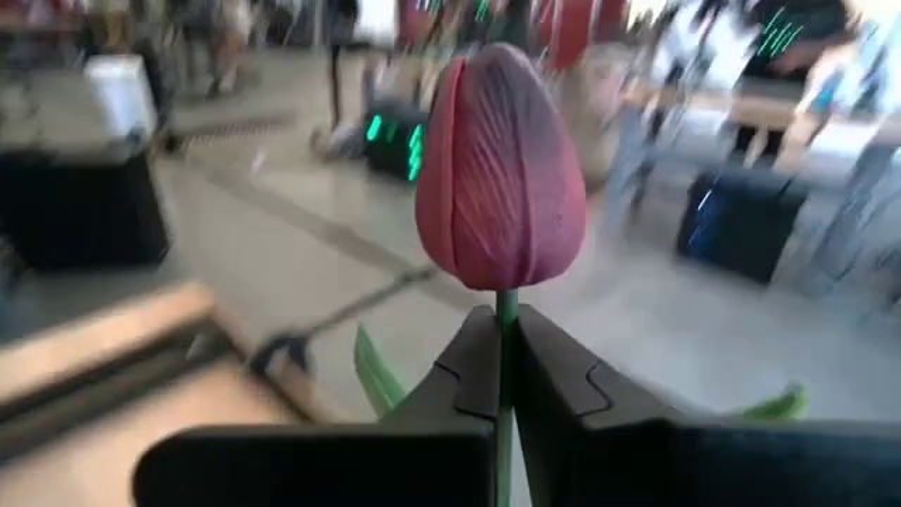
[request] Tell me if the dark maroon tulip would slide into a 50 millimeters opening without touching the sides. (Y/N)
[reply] Y.
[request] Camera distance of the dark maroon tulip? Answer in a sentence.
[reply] From the viewpoint of this photo, the dark maroon tulip is 86 millimeters away.
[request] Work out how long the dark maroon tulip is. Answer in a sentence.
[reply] The length of the dark maroon tulip is about 48 millimeters.
